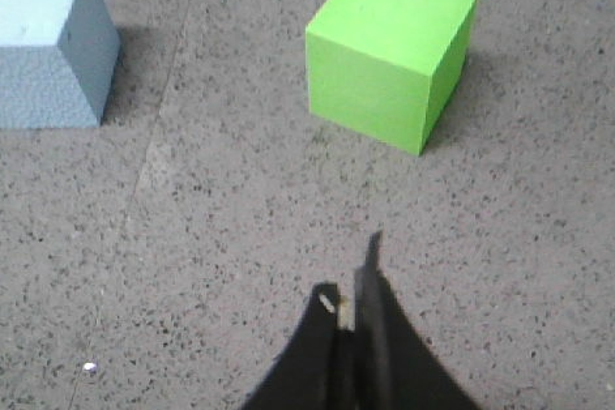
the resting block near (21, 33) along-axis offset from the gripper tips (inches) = 7.3
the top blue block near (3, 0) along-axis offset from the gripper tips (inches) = 8.0
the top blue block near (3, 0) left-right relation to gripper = left
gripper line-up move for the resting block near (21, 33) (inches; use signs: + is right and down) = -5.7, -0.8
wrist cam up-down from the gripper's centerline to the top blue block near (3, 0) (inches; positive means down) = -1.3
